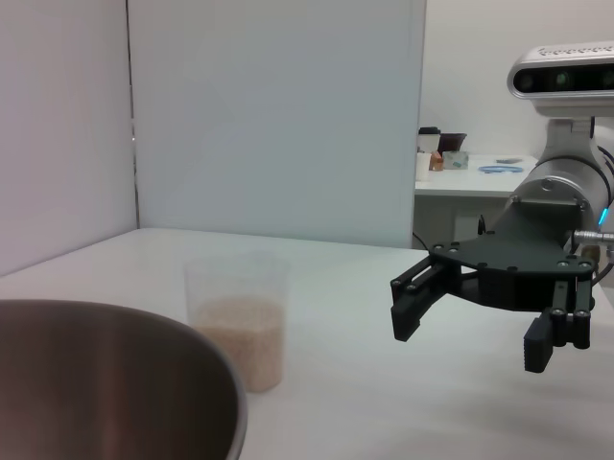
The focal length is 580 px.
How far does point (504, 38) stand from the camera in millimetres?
2403

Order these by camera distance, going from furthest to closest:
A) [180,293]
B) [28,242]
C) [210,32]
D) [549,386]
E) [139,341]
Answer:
[210,32] > [28,242] > [180,293] > [549,386] > [139,341]

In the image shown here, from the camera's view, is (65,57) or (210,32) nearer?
(65,57)

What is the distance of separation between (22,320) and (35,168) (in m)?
0.384

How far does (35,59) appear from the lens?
0.641m

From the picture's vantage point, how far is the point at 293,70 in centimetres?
75.9

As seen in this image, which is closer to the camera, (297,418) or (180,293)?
(297,418)

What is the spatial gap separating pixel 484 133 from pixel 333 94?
1.914 meters

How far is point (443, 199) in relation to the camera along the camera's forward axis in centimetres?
169.1

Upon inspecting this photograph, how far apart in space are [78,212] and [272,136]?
26.6cm

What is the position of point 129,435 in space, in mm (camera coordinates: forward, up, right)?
(316, -109, -91)

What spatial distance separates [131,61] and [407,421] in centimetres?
65.4

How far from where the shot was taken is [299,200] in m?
0.796

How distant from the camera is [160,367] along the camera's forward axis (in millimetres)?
327

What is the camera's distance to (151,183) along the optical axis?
0.849 m

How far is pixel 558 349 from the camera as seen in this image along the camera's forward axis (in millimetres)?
454

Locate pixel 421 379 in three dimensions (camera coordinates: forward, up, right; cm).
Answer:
(40.1, -10.1, 8.3)

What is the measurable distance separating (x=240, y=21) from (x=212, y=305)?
1.689ft

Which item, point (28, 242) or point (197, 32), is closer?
point (28, 242)

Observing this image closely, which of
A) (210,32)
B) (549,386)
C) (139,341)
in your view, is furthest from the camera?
(210,32)

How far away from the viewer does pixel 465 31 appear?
243.8 cm

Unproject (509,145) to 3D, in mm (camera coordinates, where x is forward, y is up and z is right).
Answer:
(2479, 368, 881)

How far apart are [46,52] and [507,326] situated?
0.560m
